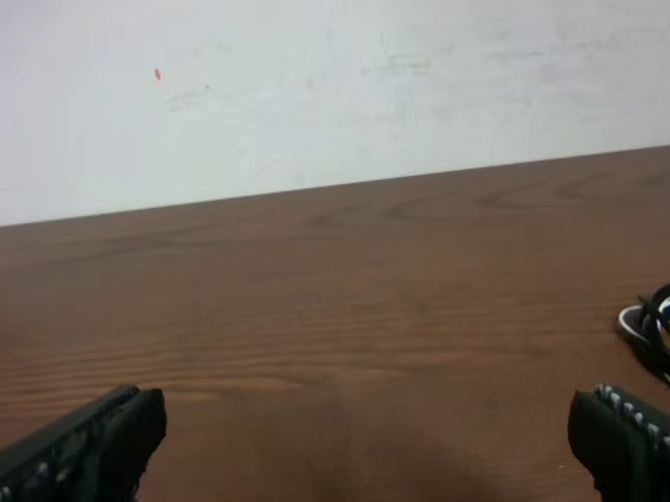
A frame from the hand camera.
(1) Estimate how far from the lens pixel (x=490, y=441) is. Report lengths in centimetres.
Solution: 26.3 cm
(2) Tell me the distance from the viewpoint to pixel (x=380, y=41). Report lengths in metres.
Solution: 0.519 m
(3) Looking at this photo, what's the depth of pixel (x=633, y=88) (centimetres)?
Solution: 54.1 cm
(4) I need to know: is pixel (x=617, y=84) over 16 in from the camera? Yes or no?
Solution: yes
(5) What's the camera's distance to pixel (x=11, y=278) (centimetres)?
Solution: 51.9 cm
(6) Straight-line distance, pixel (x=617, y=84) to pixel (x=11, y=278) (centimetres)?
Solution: 74.4 cm
